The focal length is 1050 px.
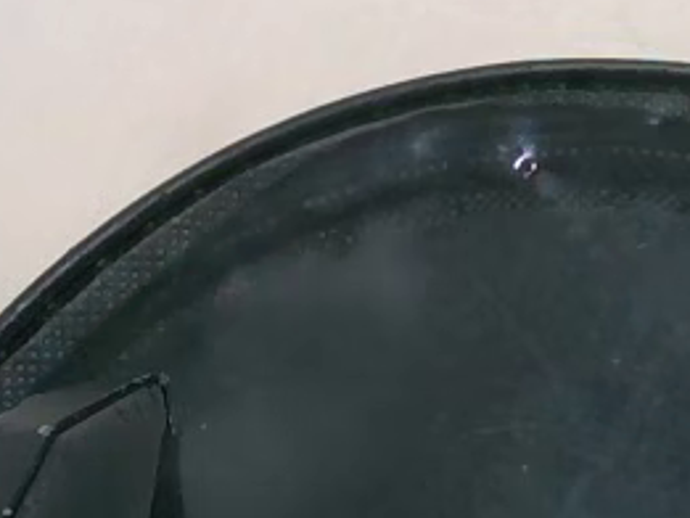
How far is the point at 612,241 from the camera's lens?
4.57 inches

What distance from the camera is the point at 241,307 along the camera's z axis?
0.116 m

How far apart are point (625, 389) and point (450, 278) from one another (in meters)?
0.023

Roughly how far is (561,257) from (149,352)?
4.6 cm

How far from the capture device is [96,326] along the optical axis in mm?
116

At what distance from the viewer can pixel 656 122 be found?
0.124 metres

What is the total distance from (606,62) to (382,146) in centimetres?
3.2

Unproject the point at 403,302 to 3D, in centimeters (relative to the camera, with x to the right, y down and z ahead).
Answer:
(0.7, 0.5, 11.5)

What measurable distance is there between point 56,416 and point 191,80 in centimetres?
8.4

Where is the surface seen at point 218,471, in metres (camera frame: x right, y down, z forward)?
(-0.012, 0.021, 0.104)

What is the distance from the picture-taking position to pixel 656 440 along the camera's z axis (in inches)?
3.99

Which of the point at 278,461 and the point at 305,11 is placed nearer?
the point at 278,461

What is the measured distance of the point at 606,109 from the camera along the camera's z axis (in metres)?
0.126

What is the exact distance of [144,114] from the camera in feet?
0.504

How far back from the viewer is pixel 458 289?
11.5 centimetres

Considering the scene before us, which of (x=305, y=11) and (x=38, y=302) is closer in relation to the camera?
(x=38, y=302)

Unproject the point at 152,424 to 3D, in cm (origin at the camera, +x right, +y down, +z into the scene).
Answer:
(-1.8, 1.6, 9.8)

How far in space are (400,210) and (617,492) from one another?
0.138 ft

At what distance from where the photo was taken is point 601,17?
0.514ft

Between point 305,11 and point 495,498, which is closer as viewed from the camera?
point 495,498

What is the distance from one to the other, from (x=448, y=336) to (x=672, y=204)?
0.102 feet
